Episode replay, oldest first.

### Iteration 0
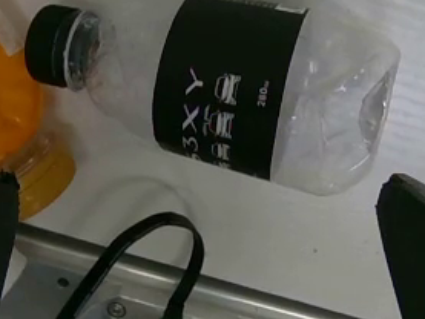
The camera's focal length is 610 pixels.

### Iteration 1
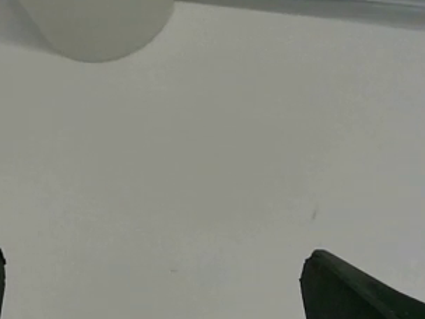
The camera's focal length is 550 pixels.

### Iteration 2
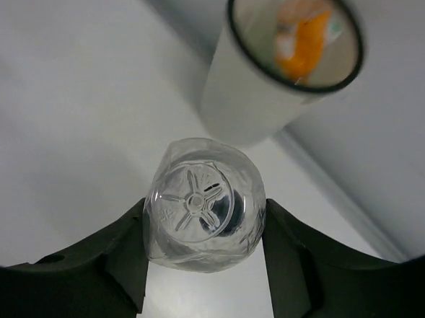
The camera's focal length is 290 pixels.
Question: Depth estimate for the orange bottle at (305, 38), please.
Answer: 38.3 cm

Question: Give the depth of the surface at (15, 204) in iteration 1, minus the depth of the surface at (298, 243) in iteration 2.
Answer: 44.0 cm

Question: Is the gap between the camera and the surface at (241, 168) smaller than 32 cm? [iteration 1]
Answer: no

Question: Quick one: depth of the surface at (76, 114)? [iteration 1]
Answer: 56.6 cm

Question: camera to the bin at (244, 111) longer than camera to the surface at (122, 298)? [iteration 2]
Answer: yes

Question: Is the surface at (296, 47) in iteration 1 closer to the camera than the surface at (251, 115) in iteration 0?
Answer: no

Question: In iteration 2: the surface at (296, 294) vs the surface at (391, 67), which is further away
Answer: the surface at (391, 67)

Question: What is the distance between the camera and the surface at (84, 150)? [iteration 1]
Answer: 54.6 cm

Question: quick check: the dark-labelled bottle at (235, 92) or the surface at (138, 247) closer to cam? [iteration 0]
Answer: the dark-labelled bottle at (235, 92)

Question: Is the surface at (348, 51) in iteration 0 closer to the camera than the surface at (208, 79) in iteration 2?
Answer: yes

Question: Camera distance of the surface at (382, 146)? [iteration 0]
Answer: 26.3 cm

